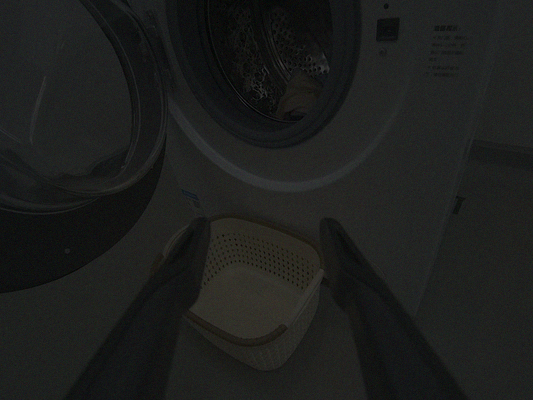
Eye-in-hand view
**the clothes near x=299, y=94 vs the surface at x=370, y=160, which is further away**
the clothes near x=299, y=94

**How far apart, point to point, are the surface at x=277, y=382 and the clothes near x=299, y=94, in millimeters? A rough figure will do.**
around 506mm

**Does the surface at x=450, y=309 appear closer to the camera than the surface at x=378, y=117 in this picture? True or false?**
false

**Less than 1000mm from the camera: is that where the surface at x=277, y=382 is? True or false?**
true

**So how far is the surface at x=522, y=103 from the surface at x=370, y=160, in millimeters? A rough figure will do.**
around 686mm

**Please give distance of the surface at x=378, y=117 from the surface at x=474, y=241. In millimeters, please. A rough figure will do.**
around 486mm

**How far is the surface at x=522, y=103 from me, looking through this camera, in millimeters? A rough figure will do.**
around 767mm

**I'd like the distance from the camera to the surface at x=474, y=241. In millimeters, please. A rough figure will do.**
around 653mm

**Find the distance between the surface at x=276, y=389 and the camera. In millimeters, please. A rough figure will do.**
around 437mm

